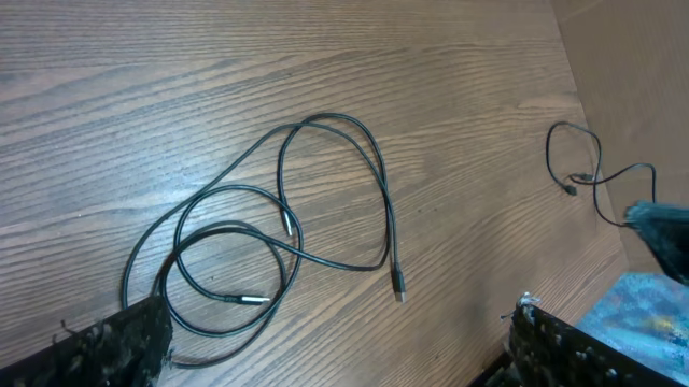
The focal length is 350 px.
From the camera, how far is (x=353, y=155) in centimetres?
44.0

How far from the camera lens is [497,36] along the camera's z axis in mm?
650

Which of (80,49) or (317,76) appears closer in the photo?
(80,49)

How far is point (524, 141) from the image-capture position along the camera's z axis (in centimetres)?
64.8

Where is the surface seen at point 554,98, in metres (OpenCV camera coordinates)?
(0.441, -0.202, 0.732)

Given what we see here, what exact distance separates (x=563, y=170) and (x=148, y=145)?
0.73m

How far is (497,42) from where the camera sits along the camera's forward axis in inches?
25.46

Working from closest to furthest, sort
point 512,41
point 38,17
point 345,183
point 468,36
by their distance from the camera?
1. point 38,17
2. point 345,183
3. point 468,36
4. point 512,41

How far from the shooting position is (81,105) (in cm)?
29.9

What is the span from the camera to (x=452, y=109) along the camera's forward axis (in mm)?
552

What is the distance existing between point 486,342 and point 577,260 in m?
0.31

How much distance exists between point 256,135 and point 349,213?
0.14m

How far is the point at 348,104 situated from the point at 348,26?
0.367 feet

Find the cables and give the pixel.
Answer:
(282,204)

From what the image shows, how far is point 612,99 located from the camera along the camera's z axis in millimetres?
743

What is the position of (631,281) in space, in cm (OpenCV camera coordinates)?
(67.7, 20.7, 82.0)

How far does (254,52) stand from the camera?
389 millimetres

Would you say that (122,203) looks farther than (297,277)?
No
